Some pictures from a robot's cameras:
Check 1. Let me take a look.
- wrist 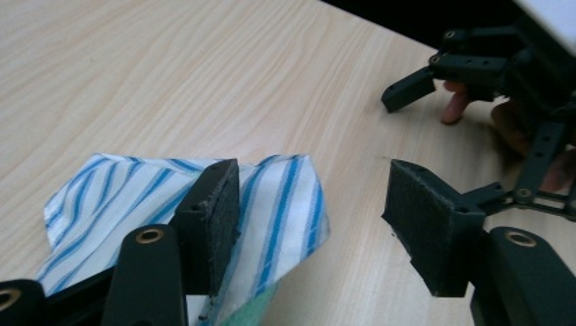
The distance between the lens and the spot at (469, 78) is 0.208 m.
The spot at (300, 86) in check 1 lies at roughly 0.248 m from the camera.
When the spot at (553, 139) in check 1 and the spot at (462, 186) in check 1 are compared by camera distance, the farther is the spot at (462, 186) in check 1.
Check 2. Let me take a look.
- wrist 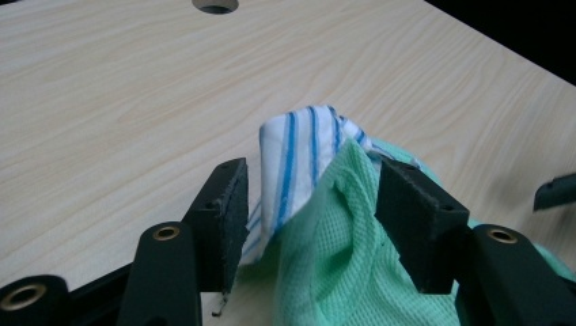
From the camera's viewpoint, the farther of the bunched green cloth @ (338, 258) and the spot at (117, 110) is the spot at (117, 110).
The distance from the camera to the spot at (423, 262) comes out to 0.076 m.
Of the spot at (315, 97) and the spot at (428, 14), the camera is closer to the spot at (315, 97).
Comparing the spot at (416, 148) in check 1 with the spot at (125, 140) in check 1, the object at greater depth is the spot at (416, 148) in check 1.
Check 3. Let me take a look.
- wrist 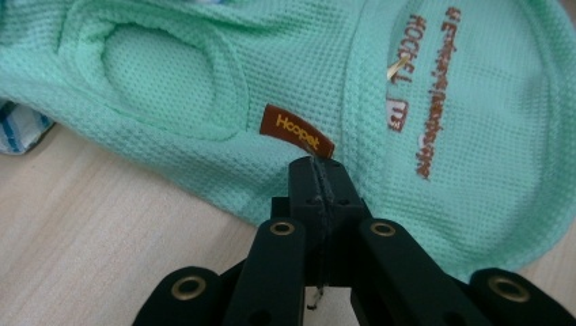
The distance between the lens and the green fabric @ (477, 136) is 0.125 m.
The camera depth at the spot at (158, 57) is 0.113 m.
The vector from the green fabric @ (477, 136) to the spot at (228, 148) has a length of 0.105 m.
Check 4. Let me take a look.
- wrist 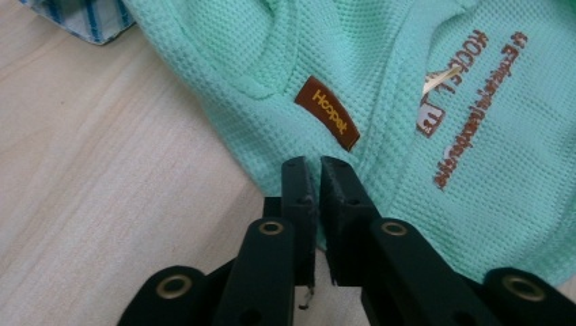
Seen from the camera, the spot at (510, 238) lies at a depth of 0.104 m.
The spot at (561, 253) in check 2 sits 0.211 m from the camera.
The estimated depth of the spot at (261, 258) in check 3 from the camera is 0.060 m.
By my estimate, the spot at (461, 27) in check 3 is 0.137 m from the camera.
